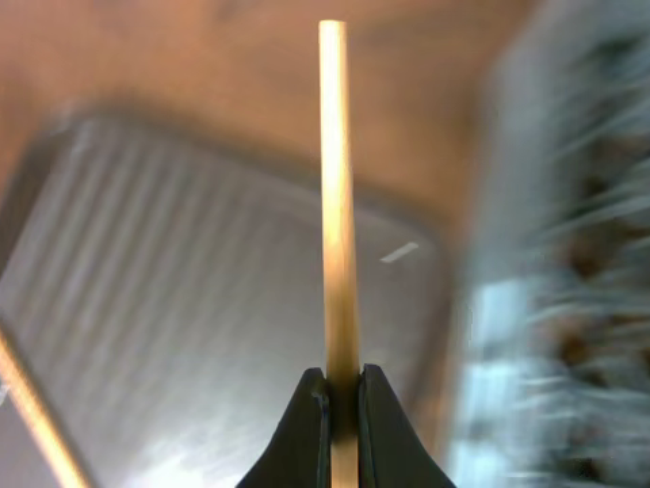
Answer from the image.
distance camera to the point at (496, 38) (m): 0.290
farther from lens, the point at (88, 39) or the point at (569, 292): point at (88, 39)
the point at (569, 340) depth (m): 0.258
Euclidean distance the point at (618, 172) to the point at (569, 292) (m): 0.082
